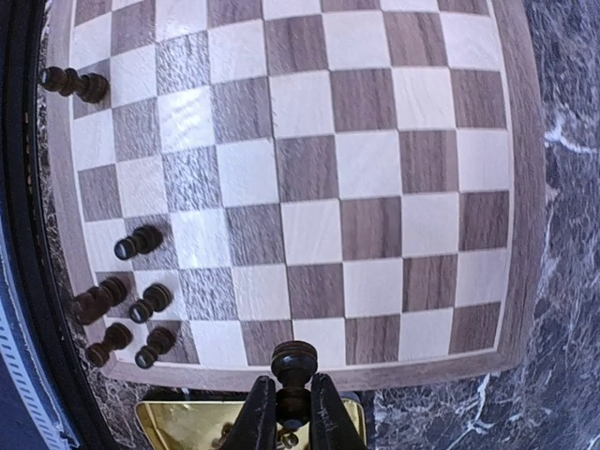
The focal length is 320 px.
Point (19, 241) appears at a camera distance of 197 mm.
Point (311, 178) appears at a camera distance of 148 mm.
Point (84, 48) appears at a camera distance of 142 mm.
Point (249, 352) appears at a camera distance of 170 mm.
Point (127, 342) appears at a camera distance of 171 mm.
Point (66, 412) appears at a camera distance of 231 mm.
